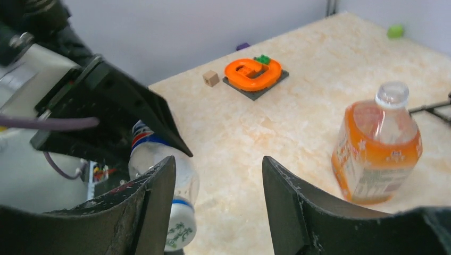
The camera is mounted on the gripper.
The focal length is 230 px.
Moving straight at a fixed speed, which of the bottle seen at x=376, y=154 or the white cap seen at x=182, y=228 would take the camera fewer seconds to touch?
the white cap

Moving sideways at a steady speed, the bottle seen at x=376, y=154 would exit the picture quickest by heading which way, right or left?
right

If the white cap seen at x=182, y=228 were moved slightly leftward in the frame, would it get farther from the bottle seen at x=376, y=154 in the image?
yes

If the bottle seen at x=376, y=154 and the white cap seen at x=182, y=228 swapped places, would the bottle seen at x=376, y=154 end up farther from the camera than it is now?
no

